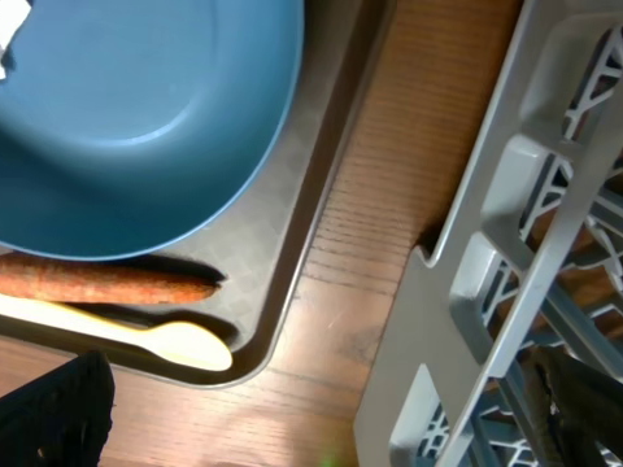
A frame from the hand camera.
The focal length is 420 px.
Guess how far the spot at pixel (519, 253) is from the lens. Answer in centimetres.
14.3 cm.
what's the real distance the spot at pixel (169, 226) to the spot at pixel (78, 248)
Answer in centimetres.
4.4 cm.
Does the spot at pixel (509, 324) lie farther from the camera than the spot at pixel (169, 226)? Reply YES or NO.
NO.
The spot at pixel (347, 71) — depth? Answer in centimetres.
19.9 cm.
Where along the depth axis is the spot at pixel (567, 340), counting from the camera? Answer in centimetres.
18.5 cm.
